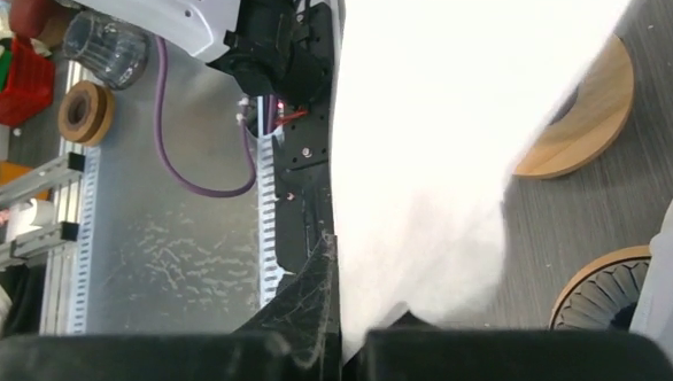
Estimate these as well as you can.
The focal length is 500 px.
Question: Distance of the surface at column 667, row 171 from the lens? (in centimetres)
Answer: 36.2

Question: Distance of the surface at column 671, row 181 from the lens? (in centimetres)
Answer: 35.9

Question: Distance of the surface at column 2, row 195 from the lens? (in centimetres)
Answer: 94.4

